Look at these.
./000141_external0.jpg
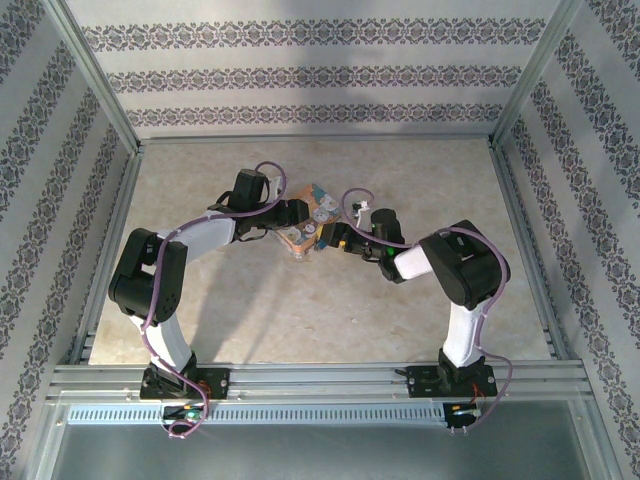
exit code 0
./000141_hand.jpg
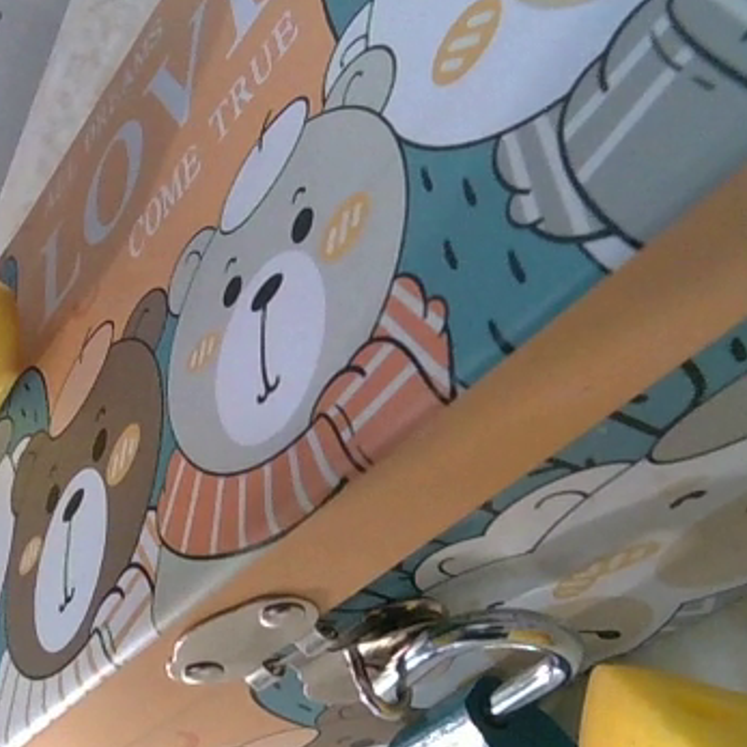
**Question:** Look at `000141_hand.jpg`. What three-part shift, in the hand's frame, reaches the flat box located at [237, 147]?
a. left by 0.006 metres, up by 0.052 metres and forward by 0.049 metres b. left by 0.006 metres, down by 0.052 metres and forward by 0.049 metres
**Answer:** a.

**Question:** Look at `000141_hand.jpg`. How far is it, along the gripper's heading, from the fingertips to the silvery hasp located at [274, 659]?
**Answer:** 0.009 metres

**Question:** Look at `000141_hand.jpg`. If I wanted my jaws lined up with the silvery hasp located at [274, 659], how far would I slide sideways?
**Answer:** left by 0.001 metres

